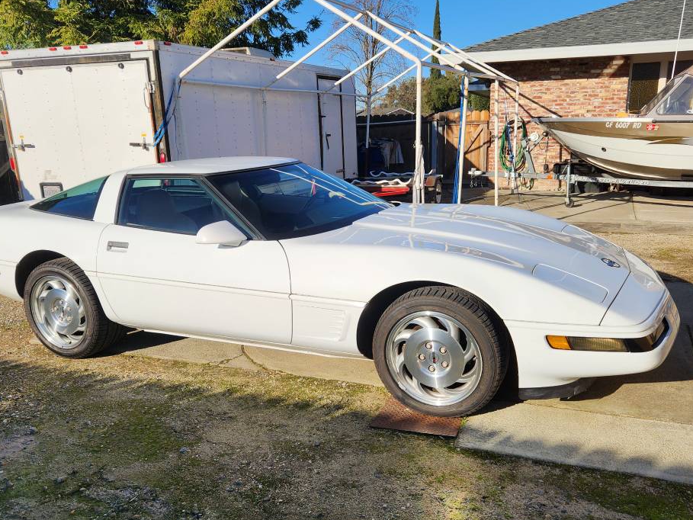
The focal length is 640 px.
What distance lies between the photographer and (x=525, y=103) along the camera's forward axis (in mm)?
14608

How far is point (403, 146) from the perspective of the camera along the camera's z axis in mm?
19338

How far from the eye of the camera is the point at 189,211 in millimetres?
4311

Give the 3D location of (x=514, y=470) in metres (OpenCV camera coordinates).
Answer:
(0.81, 1.02, 3.03)

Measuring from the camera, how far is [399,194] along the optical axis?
10094mm

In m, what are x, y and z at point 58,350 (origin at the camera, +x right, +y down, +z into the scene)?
(-2.13, 0.67, 4.77)

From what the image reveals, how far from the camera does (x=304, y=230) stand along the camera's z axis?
4.10 metres

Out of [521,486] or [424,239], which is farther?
[424,239]

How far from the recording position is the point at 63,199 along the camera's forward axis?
499 centimetres

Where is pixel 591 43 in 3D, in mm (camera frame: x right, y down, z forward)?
(5087, -4486, 13173)

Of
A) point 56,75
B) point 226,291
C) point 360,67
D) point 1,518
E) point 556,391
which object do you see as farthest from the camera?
point 360,67

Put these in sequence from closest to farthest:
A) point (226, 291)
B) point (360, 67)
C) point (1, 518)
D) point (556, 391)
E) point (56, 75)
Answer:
point (1, 518), point (556, 391), point (226, 291), point (56, 75), point (360, 67)

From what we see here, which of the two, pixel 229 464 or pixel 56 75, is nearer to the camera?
pixel 229 464

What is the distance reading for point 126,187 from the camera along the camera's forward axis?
4628 millimetres

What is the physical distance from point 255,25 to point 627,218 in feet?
39.3

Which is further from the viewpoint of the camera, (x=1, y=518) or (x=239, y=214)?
(x=239, y=214)

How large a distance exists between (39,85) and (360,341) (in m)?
6.49

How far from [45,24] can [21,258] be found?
1408cm

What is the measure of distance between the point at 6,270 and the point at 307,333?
261 cm

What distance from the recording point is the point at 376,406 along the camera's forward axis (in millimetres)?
3783

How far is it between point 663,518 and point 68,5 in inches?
701

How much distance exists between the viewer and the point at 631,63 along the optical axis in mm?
13697

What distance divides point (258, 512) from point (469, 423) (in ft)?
4.25
